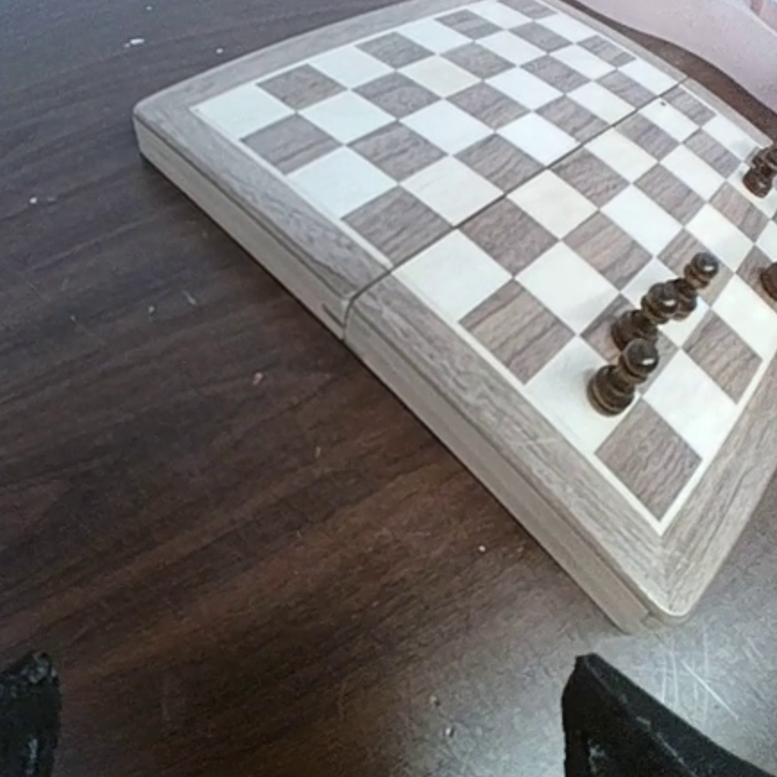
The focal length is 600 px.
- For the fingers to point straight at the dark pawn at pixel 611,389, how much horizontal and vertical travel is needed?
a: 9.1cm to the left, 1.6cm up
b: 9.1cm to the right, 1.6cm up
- b
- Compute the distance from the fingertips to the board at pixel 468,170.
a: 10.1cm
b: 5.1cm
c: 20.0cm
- c
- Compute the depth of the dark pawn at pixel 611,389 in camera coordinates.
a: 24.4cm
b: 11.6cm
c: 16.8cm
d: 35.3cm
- c
